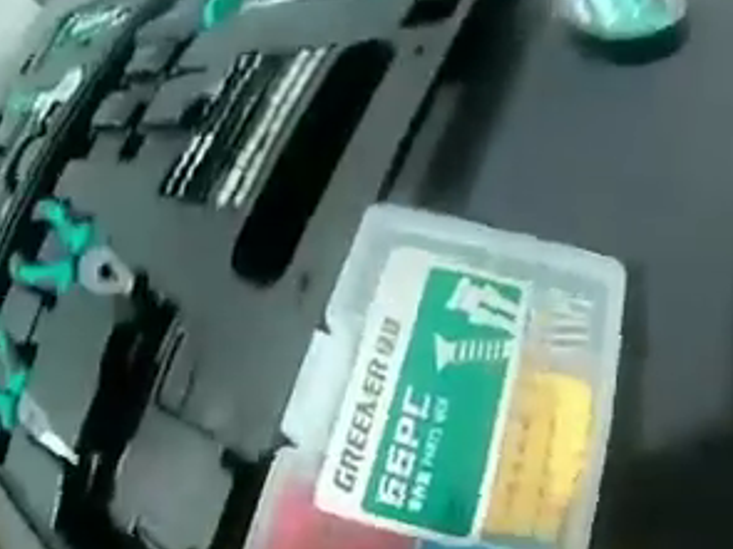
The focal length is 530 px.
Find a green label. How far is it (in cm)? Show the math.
Pixel: (413, 440)
Endpoints: (354, 375), (502, 418)
Size in the image = √((502 - 354)² + (418 - 375)²) = 154 px
Actual size ≈ 3.2 cm
Depth = focal length × actual size / size in the image = 530 × 3.2 / 154 = 11.0 cm
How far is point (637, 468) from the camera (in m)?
0.132
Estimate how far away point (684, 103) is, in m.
0.156
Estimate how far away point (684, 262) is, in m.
0.143
